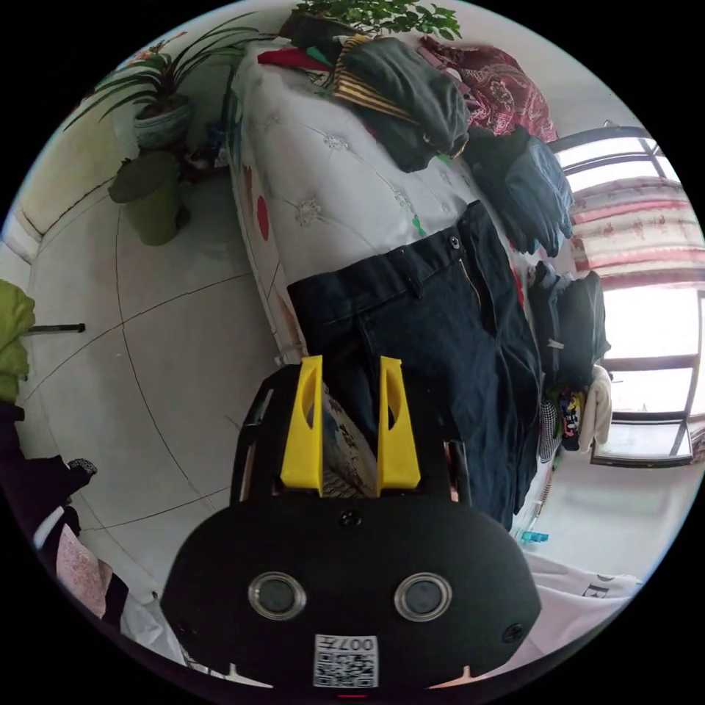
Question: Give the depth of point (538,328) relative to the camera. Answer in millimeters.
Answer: Point (538,328) sits about 625mm away.

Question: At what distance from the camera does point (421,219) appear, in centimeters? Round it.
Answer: Approximately 30cm.

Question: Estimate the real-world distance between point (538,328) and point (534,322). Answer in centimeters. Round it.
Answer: About 3cm.

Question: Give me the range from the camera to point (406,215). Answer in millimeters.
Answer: Close to 278mm.

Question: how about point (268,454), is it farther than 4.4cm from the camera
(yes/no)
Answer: yes

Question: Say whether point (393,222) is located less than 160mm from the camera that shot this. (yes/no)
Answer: no

